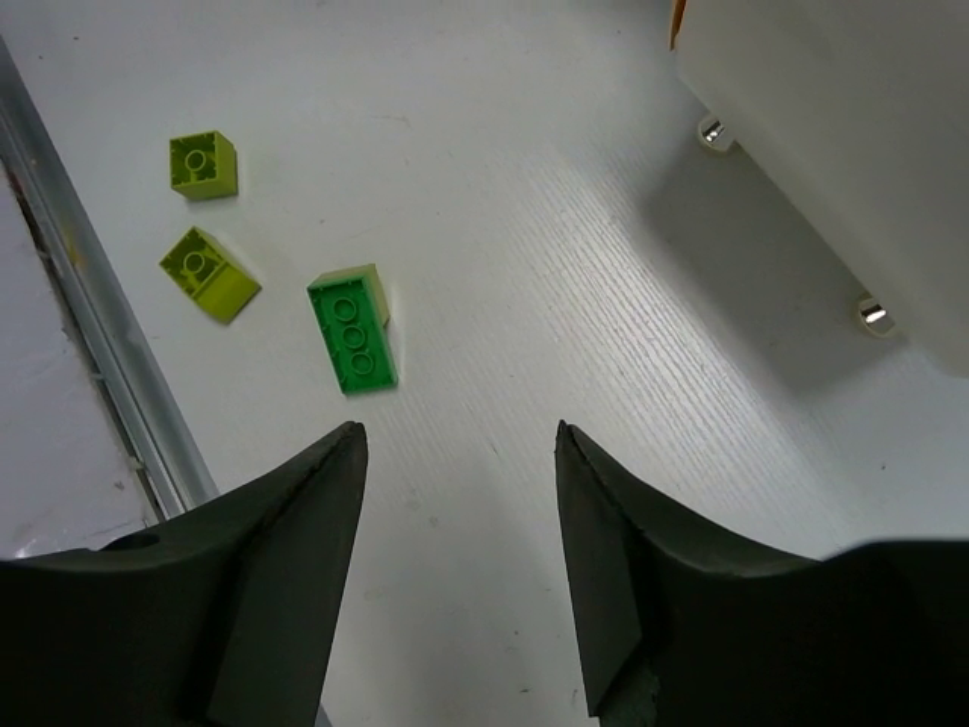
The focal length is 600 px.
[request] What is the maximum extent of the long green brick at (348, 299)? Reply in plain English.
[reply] The overall length of the long green brick at (348, 299) works out to 6.8 centimeters.
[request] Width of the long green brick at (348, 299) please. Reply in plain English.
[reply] The long green brick at (348, 299) measures 3.5 centimeters across.
